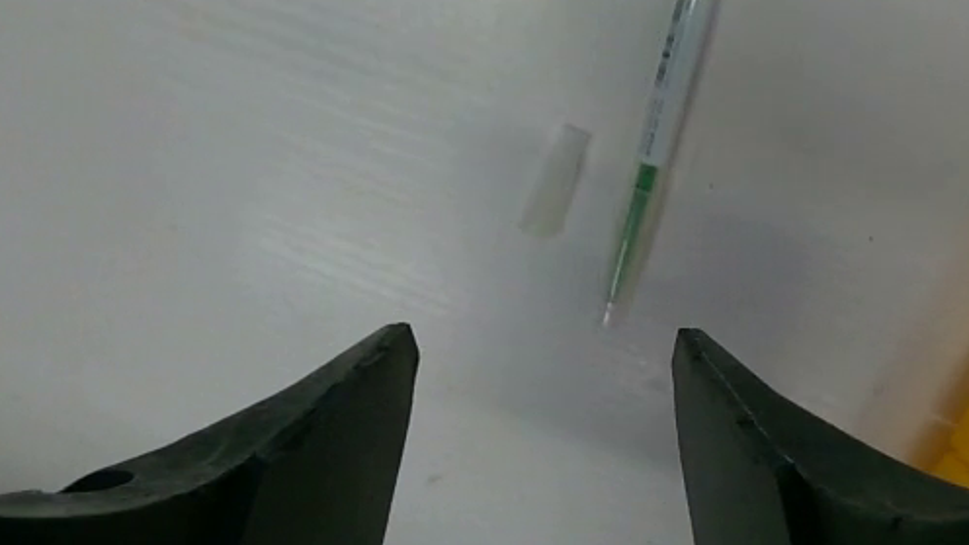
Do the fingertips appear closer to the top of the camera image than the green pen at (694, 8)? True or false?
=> False.
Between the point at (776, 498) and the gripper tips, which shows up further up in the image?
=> The gripper tips.
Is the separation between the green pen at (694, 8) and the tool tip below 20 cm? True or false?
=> True.
